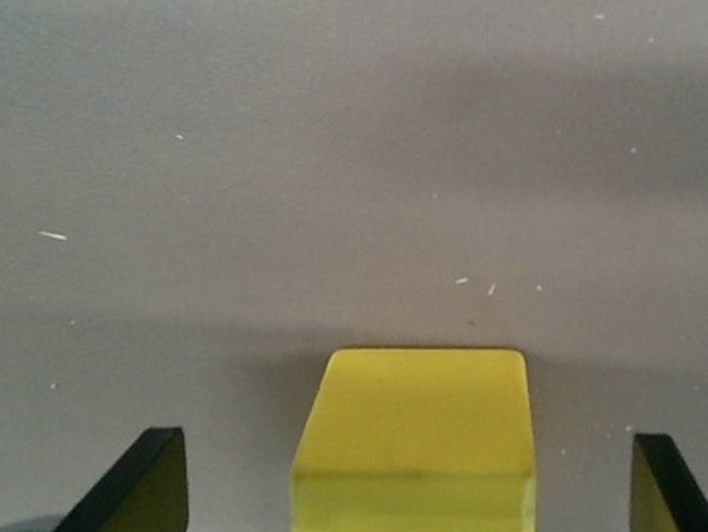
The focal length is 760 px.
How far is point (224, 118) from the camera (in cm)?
17.8
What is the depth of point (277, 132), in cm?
17.9
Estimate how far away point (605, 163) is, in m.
0.18
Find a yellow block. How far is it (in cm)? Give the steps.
Position in the image: (414, 458)
Edge pixels: (293, 496), (534, 496)
Apparent size = 534 - 293 = 241 px
True size: about 4.7 cm
Depth = focal length * true size / apparent size = 760 * 4.7 / 241 = 14.8 cm
